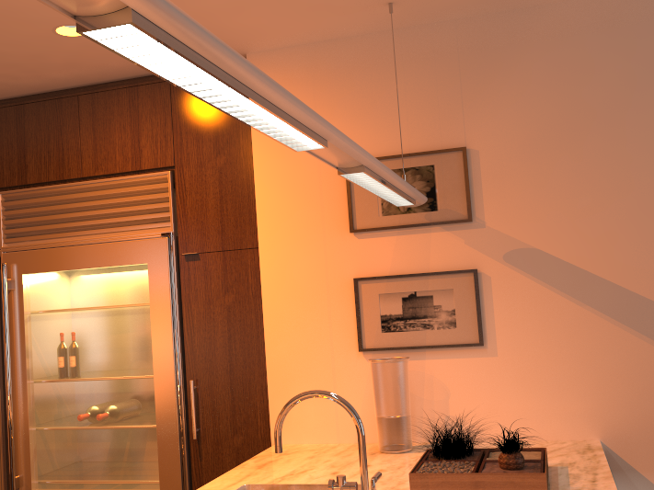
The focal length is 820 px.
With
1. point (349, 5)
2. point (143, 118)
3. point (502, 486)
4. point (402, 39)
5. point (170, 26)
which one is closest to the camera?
point (170, 26)

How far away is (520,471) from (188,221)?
186 cm

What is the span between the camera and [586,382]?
3.11m

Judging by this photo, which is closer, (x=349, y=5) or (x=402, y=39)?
(x=349, y=5)

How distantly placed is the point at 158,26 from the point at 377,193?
168 centimetres

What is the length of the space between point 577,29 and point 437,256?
1.02 meters

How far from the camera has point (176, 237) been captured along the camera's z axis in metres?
3.67

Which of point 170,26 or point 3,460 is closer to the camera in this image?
point 170,26

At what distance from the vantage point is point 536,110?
126 inches

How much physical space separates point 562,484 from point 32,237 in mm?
2608

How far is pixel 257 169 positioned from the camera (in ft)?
11.5

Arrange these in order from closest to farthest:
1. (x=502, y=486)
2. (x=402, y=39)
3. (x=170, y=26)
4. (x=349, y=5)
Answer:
(x=170, y=26)
(x=502, y=486)
(x=349, y=5)
(x=402, y=39)

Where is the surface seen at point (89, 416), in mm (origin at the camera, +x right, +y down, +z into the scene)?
(-1085, 787, 3682)

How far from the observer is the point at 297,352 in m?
3.41

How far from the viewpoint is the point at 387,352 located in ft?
10.9

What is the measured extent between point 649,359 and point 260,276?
155 cm

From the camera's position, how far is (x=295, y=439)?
11.1ft

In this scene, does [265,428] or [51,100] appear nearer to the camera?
[265,428]

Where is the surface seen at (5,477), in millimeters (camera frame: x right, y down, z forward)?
(-1519, 1098, 3780)

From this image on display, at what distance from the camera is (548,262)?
3.17 meters

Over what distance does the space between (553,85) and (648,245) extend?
0.70 meters

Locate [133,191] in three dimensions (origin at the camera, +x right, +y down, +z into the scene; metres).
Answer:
(-0.88, -0.24, 3.69)

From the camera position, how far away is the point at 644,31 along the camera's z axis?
123 inches
